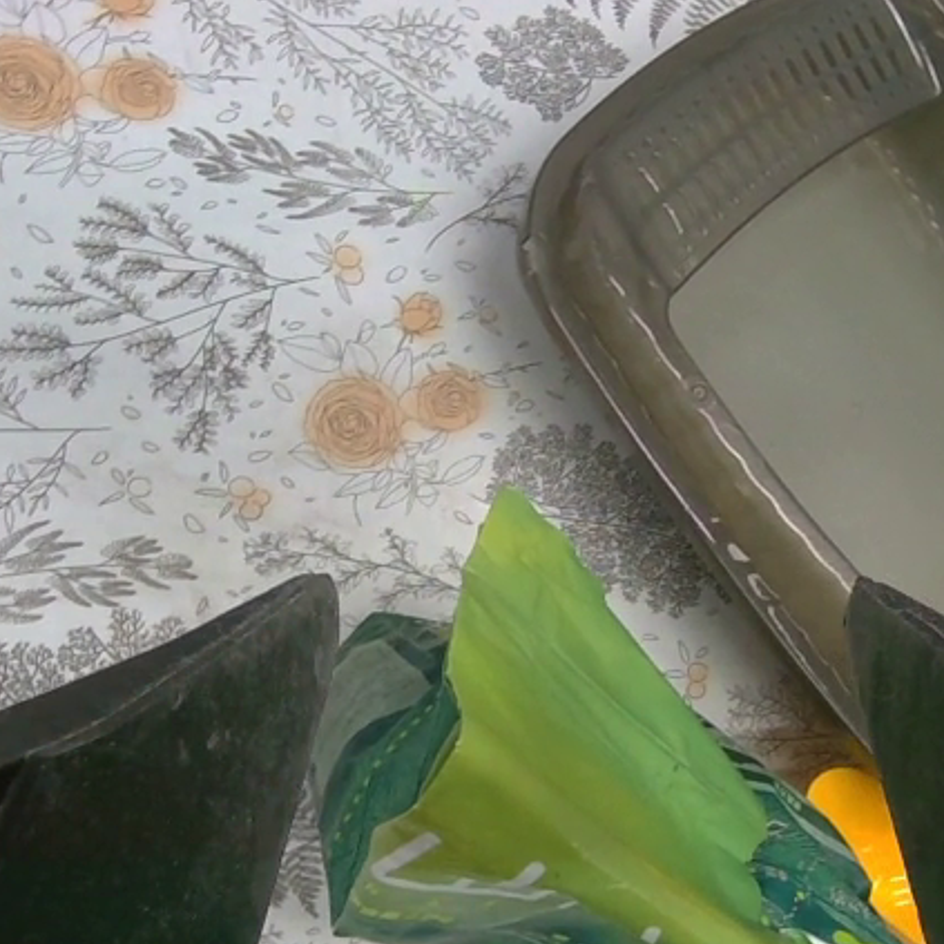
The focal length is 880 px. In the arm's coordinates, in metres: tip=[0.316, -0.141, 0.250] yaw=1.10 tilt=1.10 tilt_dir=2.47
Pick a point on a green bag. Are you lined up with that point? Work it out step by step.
Green bag: at (574, 822)
Where the gripper would land if lowered vertically: (499, 615)
Error right in the image ≈ 0.008 m
Error up in the image ≈ -0.042 m
Image right, in the arm's axes = (cos(yaw), sin(yaw)) = (cos(1.10), sin(1.10)) = (0.454, 0.891)
Image up, in the arm's axes = (-sin(yaw), cos(yaw)) = (-0.891, 0.454)
Move = error right × image right + error up × image up = 0.008 × (0.454, 0.891) + (-0.042) × (-0.891, 0.454) = (0.041, -0.012) m
New position = tip + move = (0.316, -0.141) + (0.041, -0.012) = (0.357, -0.153) m
Length of the move = √(0.041² + (-0.012)²) = 0.043 m
Lined up (within 0.02 m)? 0.043 ≥ 0.02, so no
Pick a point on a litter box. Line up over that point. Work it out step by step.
Litter box: at (641, 197)
Where the gripper would land if lowered vertically: (499, 615)
Error right in the image ≈ 0.071 m
Error up in the image ≈ 0.161 m
Image right, in the arm's axes = (cos(yaw), sin(yaw)) = (cos(1.10), sin(1.10)) = (0.454, 0.891)
Image up, in the arm's axes = (-sin(yaw), cos(yaw)) = (-0.891, 0.454)
Move = error right × image right + error up × image up = 0.071 × (0.454, 0.891) + 0.161 × (-0.891, 0.454) = (-0.111, 0.136) m
New position = tip + move = (0.316, -0.141) + (-0.111, 0.136) = (0.205, -0.005) m
Length of the move = √((-0.111)² + 0.136²) = 0.176 m
Lined up before the move (within 0.02 m)? 0.176 ≥ 0.02, so no
